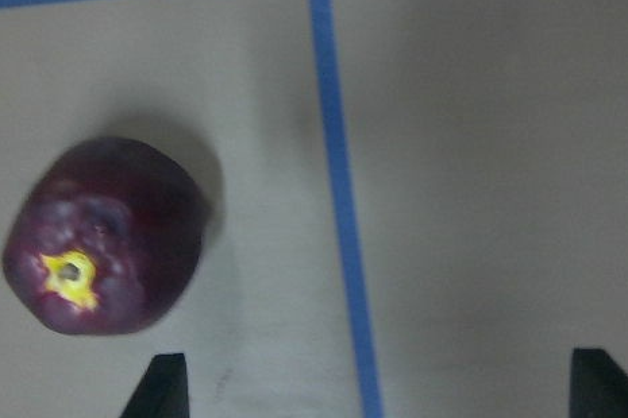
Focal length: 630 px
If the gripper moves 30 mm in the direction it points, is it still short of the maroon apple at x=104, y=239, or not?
Yes.
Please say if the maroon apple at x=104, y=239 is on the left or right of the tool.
Left.
